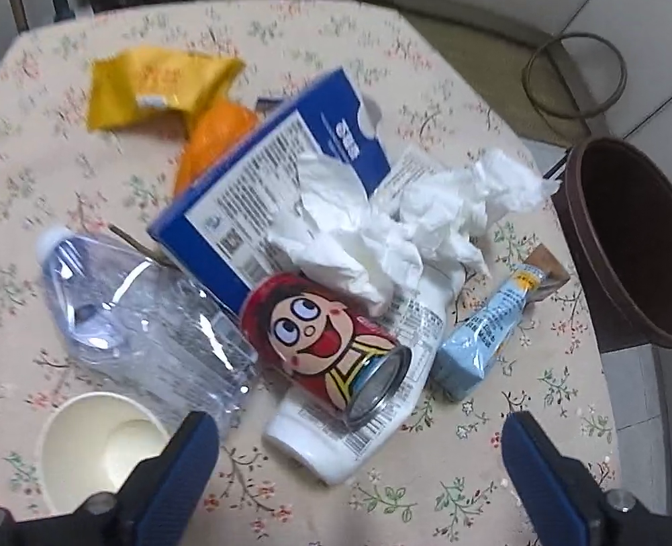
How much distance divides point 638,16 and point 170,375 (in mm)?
1045

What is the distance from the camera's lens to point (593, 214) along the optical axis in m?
0.50

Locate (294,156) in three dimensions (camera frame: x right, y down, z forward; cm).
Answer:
(-2.5, -7.0, 24.2)

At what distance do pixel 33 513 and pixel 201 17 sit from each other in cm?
45.8

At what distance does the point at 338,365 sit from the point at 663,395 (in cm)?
81.0

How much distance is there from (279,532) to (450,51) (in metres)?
0.95

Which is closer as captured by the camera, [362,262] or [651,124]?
[362,262]

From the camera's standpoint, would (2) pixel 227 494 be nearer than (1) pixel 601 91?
Yes

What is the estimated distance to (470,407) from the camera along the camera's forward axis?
10.83 inches

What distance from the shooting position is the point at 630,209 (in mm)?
455

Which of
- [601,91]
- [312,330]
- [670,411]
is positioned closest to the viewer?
[312,330]

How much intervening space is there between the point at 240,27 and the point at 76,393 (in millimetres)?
361

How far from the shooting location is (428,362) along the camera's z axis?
0.24 meters

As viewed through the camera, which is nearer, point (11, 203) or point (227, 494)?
point (227, 494)

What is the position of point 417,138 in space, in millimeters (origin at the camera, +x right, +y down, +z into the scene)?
(72, -123, 355)

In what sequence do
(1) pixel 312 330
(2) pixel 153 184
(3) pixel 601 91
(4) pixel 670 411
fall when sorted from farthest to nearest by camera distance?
(3) pixel 601 91
(4) pixel 670 411
(2) pixel 153 184
(1) pixel 312 330

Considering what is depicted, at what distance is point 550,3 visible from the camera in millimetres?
757

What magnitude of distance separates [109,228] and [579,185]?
404 millimetres

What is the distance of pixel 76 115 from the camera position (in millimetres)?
283

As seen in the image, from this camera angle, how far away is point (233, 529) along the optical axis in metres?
0.21

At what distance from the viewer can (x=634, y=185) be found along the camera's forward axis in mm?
429

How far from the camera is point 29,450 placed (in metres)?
0.20

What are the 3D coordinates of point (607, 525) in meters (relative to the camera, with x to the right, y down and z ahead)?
(0.054, 0.049, 0.057)
